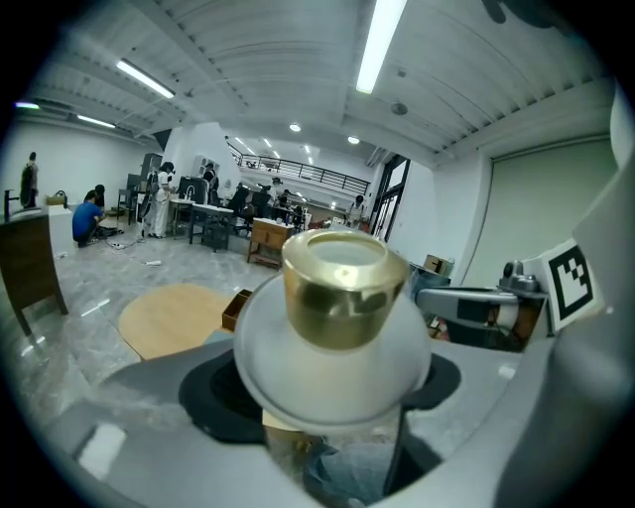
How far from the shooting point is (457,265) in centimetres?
140.2

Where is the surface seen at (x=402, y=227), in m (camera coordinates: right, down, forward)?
(1.787, -0.649, 3.048)

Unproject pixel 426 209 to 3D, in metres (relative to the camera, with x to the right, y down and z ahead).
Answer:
(1.840, -0.831, 2.260)

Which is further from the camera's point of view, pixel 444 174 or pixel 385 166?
pixel 385 166

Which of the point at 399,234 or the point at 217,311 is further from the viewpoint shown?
the point at 399,234

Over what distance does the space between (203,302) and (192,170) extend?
186.80 inches

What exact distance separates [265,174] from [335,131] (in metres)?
4.134

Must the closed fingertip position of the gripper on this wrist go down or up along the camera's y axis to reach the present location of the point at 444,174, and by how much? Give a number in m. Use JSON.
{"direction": "up", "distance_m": 1.381}

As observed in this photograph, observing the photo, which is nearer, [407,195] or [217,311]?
[217,311]

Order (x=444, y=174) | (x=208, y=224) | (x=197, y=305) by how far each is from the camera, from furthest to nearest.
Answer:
1. (x=208, y=224)
2. (x=444, y=174)
3. (x=197, y=305)

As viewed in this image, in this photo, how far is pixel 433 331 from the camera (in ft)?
4.635

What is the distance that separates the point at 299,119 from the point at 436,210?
2757mm

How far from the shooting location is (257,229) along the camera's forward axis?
216.1 centimetres

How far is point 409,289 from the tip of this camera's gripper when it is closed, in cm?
178.7

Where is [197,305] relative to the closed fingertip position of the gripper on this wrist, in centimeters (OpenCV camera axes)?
(-58.3, 17.1, 45.5)

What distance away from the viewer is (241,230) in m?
3.050

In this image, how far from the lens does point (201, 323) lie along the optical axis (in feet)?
1.574

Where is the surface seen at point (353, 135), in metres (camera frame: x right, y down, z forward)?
(0.538, -2.030, 2.066)

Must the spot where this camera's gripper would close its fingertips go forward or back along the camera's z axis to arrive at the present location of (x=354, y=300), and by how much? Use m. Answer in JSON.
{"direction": "back", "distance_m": 0.053}

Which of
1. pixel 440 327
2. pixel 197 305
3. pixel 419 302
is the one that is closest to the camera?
pixel 419 302

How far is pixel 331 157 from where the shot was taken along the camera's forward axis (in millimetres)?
5141

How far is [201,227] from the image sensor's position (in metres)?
2.771

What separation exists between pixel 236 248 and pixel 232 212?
67.3 cm

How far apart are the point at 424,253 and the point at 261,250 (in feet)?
8.895

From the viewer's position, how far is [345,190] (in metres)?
5.399

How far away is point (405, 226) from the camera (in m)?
2.924

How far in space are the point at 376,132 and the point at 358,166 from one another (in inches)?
138.27
